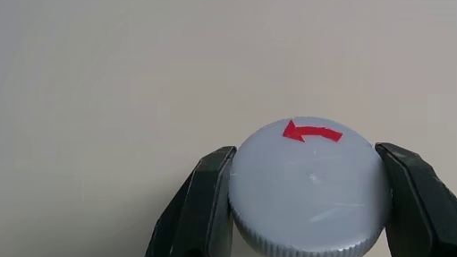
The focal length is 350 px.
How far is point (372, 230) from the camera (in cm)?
9.9
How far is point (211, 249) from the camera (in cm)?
8.1
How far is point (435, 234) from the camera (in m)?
0.080
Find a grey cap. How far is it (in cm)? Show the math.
Position in the image: (308, 200)
Edges: (230, 193), (388, 193)
Size in the image = 388 - 230 = 158 px
Physical size ≈ 4.8 cm
Depth = focal length · physical size / size in the image = 350 · 4.8 / 158 = 10.6 cm
